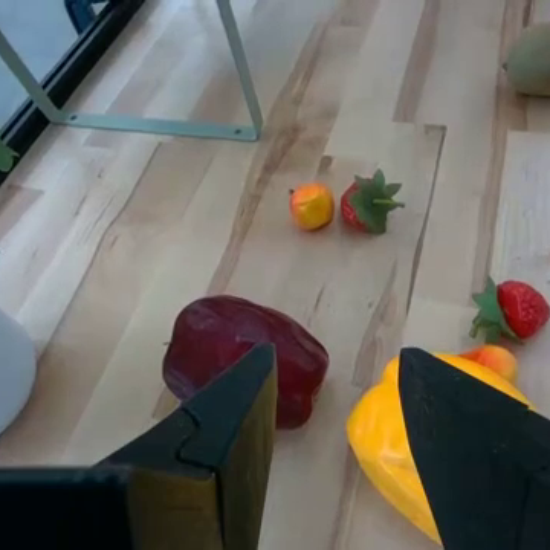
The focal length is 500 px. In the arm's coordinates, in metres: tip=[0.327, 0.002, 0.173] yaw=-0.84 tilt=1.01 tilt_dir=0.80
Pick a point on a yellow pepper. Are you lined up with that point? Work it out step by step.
Yellow pepper: pixel (375, 425)
Going straight down, the gripper lands at: (354, 524)
Offset right in the picture ~ 0.011 m
Offset up in the picture ~ 0.026 m
Picture right, in the arm's axes = (cos(yaw), sin(yaw)) = (cos(-0.84), sin(-0.84)) = (0.667, -0.745)
Picture up, in the arm's axes = (-sin(yaw), cos(yaw)) = (0.745, 0.667)
Move = offset right * picture right + offset up * picture up = 0.011 * (0.667, -0.745) + 0.026 * (0.745, 0.667) = (0.027, 0.009) m
Goal = tip + move = (0.327, 0.002) + (0.027, 0.009) = (0.354, 0.011) m
Length of the move = sqrt(0.027**2 + 0.009**2) = 0.028 m
Lined up (within 0.02 m)? 0.028 >= 0.02, so no
